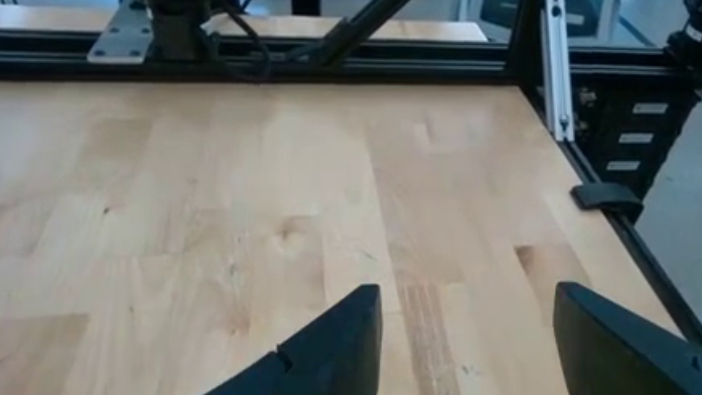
Seen from the camera, of point (x=319, y=386) and point (x=641, y=121) the further one is point (x=641, y=121).
The camera sees point (x=16, y=308) at a depth of 33.0 centimeters.
As for point (x=18, y=336) and point (x=680, y=237), the farther away is point (x=680, y=237).
